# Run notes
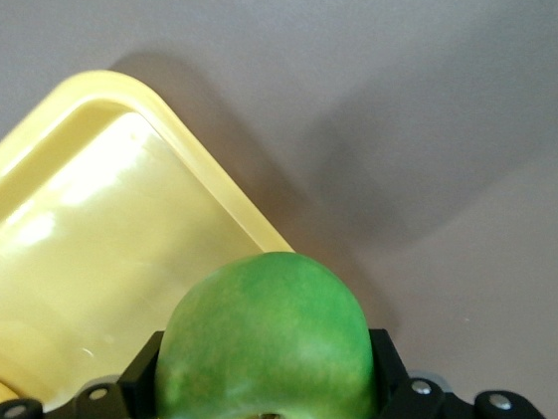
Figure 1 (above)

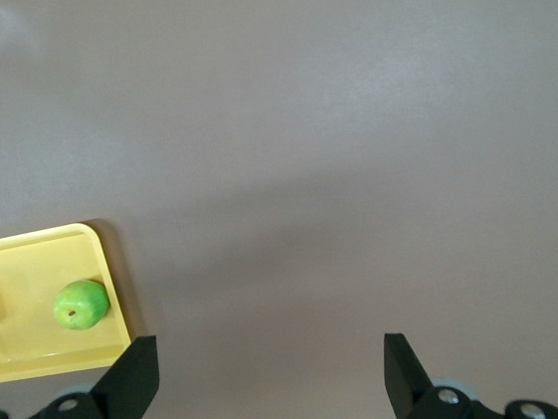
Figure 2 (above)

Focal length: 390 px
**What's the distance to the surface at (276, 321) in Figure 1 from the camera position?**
roughly 12.0 centimeters

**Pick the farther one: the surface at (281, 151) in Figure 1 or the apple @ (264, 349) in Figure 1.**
the surface at (281, 151) in Figure 1

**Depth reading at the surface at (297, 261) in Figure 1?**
roughly 14.6 centimeters

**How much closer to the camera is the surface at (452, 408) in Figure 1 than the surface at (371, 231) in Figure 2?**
51.4 centimeters

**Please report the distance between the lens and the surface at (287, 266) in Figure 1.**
roughly 14.1 centimeters

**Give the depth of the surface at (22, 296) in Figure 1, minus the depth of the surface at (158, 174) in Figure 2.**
-37.2 centimeters

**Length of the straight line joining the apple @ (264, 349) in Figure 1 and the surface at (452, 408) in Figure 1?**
roughly 5.5 centimeters

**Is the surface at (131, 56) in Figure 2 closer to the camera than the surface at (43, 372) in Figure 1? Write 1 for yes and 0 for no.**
0

